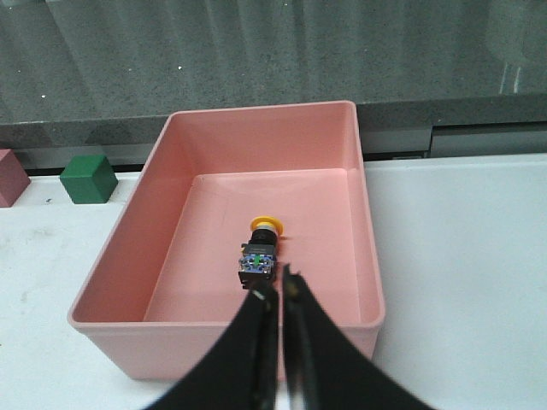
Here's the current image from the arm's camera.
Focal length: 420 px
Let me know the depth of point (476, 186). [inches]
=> Approximately 20.8in
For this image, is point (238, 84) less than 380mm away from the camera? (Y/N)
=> N
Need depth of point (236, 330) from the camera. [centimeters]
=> Approximately 8.6cm
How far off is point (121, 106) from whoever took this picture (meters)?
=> Approximately 0.599m
